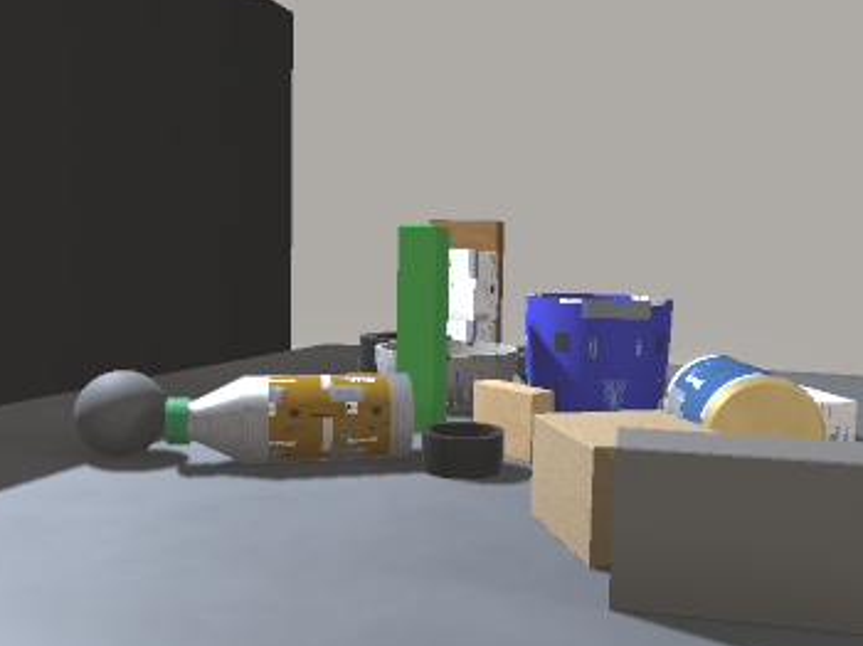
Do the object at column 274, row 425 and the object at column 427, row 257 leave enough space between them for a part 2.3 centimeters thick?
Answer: Yes.
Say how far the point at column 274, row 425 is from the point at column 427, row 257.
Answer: 18.2 centimeters.
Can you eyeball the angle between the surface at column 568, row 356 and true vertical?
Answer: 3 deg.
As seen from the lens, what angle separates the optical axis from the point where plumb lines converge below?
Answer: 86 deg.
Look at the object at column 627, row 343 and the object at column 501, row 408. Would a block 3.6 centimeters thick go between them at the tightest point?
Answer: Yes.
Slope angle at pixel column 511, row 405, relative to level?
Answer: 89 deg.
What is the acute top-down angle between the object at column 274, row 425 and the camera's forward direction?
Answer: 79 deg.
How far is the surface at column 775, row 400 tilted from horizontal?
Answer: 90 deg.
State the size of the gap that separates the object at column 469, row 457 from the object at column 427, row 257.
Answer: 7.6 centimeters.
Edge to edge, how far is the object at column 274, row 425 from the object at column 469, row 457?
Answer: 0.6 centimeters.
